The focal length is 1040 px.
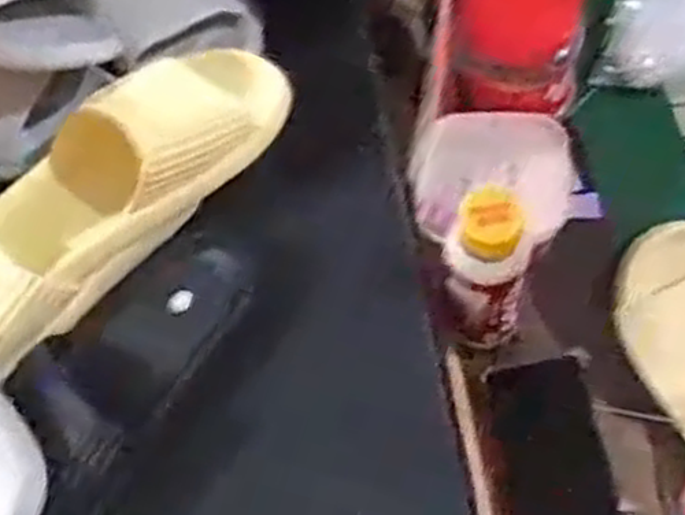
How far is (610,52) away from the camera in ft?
2.791

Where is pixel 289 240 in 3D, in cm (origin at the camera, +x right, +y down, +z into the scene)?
(-3.7, -1.2, 72.9)

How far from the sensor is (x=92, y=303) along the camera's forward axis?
26.33 inches

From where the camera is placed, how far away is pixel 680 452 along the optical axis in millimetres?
722

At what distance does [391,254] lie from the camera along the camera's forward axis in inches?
29.56

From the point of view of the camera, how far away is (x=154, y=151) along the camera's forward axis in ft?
2.227

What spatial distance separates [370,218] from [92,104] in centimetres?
21.2

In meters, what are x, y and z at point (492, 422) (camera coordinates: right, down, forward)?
(0.108, 0.119, 0.741)

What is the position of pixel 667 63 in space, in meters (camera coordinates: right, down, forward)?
(0.268, -0.160, 0.847)

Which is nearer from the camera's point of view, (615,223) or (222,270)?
(222,270)

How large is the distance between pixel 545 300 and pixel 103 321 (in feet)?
1.071

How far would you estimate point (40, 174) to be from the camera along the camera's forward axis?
2.354 ft

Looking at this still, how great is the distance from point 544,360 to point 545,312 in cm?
3.8

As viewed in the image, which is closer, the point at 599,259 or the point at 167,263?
the point at 167,263

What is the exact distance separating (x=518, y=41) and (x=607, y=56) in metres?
0.106

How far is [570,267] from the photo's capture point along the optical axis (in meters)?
0.786

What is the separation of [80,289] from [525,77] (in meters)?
0.370

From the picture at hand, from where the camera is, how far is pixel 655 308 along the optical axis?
76.1 centimetres

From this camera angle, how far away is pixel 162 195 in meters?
0.679

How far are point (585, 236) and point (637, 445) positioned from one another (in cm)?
16.7

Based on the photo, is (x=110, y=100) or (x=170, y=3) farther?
(x=170, y=3)
